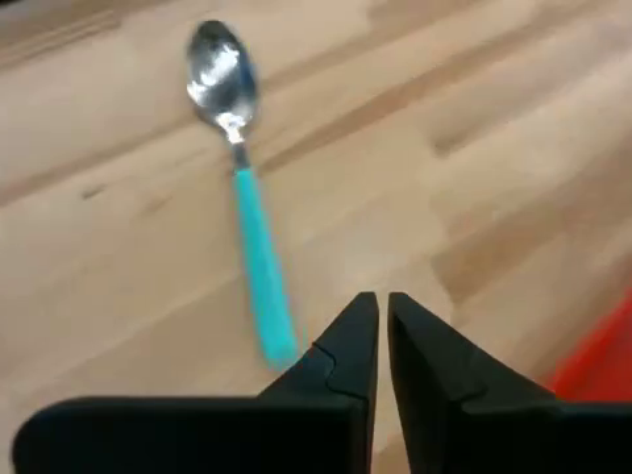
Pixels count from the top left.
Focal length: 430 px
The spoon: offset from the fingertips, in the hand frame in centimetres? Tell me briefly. Approximately 8 cm left, 6 cm up and 16 cm forward.
